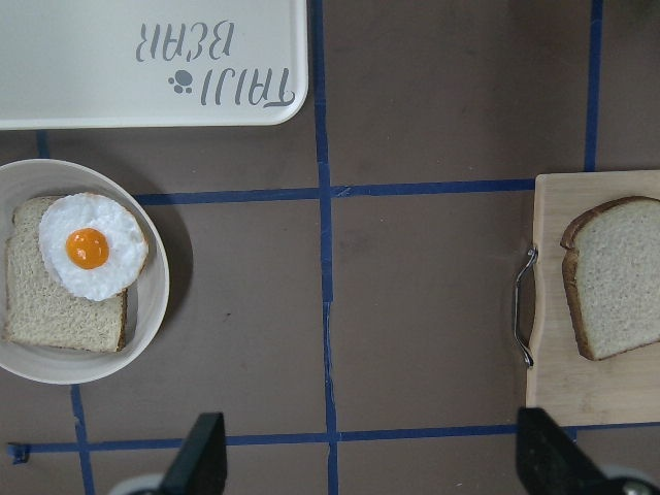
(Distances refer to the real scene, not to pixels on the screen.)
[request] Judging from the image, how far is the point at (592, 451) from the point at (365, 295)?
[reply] about 28.0 centimeters
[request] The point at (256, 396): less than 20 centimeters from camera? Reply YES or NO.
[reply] NO
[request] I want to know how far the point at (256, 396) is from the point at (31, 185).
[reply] about 27.6 centimeters
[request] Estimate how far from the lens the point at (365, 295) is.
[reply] about 44.5 centimeters
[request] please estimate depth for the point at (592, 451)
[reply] about 47.6 centimeters
